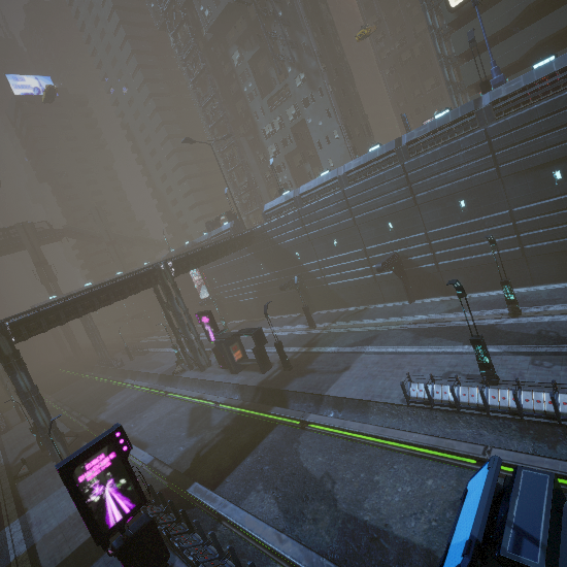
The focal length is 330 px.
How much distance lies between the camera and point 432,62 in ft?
177

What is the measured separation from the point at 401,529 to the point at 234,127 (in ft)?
188

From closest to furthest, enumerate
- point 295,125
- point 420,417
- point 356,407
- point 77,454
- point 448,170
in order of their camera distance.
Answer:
point 77,454 < point 420,417 < point 356,407 < point 448,170 < point 295,125

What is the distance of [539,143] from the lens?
21.2 meters

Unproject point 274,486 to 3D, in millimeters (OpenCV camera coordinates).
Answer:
(-467, 10193, 17062)

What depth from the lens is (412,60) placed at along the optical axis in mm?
55405

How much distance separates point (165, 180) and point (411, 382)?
72403 mm

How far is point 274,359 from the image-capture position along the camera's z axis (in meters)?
30.2

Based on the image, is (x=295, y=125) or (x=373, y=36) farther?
(x=373, y=36)

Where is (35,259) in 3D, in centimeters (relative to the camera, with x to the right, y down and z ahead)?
(-4803, -476, 6233)

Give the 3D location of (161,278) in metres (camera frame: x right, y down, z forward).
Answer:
(-12.24, -0.51, 32.63)

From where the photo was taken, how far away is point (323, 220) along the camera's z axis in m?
33.9

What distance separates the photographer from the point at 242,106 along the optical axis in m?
52.9

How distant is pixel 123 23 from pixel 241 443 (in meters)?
83.2

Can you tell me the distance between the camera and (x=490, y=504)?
21.2 ft

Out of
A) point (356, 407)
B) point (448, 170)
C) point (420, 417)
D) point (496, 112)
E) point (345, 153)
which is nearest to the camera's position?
point (420, 417)

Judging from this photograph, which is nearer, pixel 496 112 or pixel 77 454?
pixel 77 454

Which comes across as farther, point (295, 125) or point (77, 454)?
point (295, 125)

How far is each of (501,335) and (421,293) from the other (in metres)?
10.5

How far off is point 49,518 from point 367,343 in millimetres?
23251

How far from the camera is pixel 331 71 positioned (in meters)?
47.5

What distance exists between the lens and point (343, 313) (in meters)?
35.0

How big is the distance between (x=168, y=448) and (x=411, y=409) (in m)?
17.6
